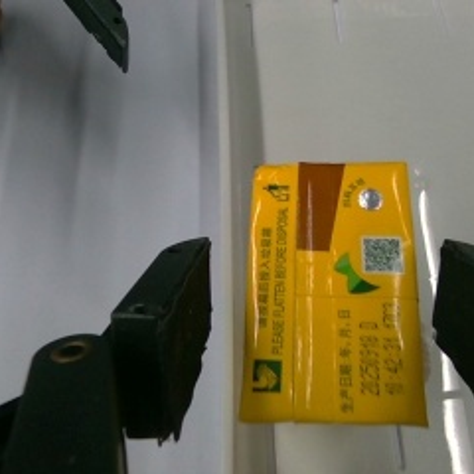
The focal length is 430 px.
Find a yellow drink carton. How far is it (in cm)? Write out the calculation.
Position in the image: (332, 293)
Endpoints: (333, 164), (333, 423)
Span in the image = 423 - 164 = 259 px
True span ~ 6.2 cm
Depth = focal length * true span / span in the image = 430 * 6.2 / 259 = 10.3 cm
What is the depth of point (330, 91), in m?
0.259
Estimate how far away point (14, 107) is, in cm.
25.2
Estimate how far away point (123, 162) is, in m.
0.241
